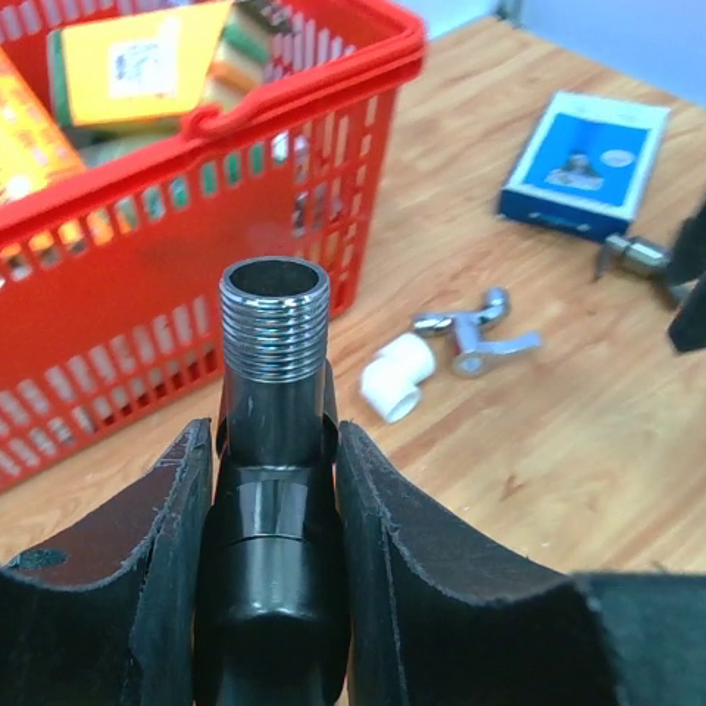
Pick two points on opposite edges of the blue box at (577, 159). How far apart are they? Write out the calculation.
Real size ≈ 11.3 cm
Opposite edges: (528, 143), (646, 182)
Size in the image = √((646 − 528)² + (182 − 143)²) = 124 px
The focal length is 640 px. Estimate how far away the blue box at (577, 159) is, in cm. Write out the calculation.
Distance = focal length × real size ÷ size in the image = 640 × 11.3 ÷ 124 = 58.3 cm
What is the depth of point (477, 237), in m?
0.593
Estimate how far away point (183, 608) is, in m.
0.100
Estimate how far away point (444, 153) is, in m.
0.675
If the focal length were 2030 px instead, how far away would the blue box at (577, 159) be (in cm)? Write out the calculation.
Distance = focal length × real size ÷ size in the image = 2030 × 11.3 ÷ 124 = 185.0 cm
